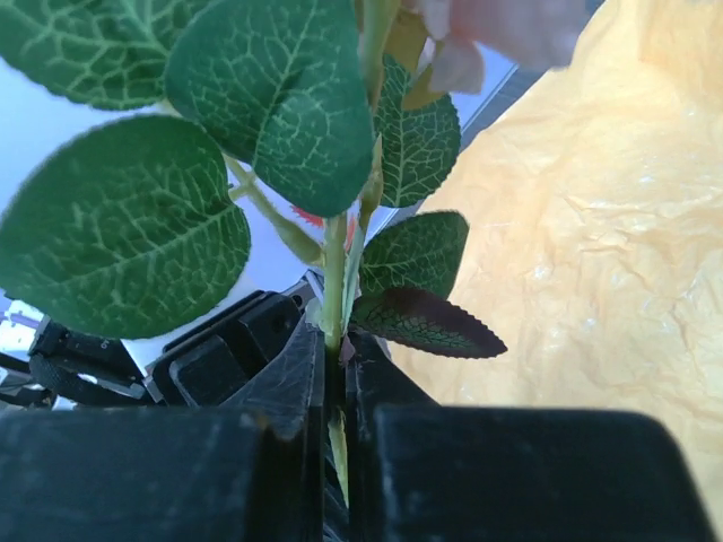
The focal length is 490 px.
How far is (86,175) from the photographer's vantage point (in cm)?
7.9

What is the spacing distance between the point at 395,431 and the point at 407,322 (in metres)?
0.082

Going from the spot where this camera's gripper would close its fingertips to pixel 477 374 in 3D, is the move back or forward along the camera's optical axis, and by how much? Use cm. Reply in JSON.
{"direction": "forward", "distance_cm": 34.8}

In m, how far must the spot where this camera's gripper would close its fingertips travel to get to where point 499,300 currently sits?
0.400

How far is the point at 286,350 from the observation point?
10.9 cm

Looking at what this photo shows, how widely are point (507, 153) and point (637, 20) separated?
188 mm

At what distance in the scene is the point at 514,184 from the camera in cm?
58.0

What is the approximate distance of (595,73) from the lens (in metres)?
0.561

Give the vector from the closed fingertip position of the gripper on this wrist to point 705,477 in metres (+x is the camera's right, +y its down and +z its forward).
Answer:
(0.244, 0.125, 0.189)

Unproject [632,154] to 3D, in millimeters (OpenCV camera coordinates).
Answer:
(269, -116, 490)

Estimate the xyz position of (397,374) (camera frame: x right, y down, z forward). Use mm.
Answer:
(7, 20, 97)

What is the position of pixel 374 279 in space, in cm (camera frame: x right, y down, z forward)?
(0.3, 0.2, 12.0)

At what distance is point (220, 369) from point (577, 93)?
0.549 m

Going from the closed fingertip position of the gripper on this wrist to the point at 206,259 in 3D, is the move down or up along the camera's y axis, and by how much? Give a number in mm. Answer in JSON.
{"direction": "up", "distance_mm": 20}

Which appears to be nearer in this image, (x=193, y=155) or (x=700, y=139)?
(x=193, y=155)

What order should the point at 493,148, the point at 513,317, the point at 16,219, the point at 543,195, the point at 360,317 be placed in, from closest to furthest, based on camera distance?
the point at 16,219
the point at 360,317
the point at 513,317
the point at 543,195
the point at 493,148

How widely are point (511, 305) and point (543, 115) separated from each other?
24.7 centimetres

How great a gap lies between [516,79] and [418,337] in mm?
641

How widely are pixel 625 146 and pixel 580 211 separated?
0.080 m

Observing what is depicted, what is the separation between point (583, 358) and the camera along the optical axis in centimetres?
43.4

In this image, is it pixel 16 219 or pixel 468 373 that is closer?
pixel 16 219

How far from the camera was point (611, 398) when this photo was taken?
40.5cm

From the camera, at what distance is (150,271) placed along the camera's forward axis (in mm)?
89

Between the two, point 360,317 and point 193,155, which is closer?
point 193,155

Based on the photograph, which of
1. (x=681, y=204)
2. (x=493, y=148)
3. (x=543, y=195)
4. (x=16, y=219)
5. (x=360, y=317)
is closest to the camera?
(x=16, y=219)

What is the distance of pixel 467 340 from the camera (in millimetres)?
117

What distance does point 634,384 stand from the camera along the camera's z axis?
0.396 meters
